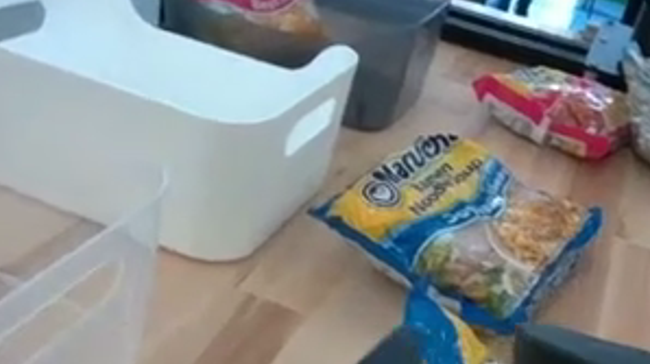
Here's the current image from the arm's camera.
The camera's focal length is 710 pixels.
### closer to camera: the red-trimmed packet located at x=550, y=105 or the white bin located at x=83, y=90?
The closer one is the white bin.

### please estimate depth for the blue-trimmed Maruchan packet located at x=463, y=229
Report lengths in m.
The blue-trimmed Maruchan packet located at x=463, y=229 sits about 0.359 m away.

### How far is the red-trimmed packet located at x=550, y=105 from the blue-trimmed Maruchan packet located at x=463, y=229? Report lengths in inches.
Roughly 9.1 in in a straight line.

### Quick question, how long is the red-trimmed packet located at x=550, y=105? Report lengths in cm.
That's around 12.6 cm.

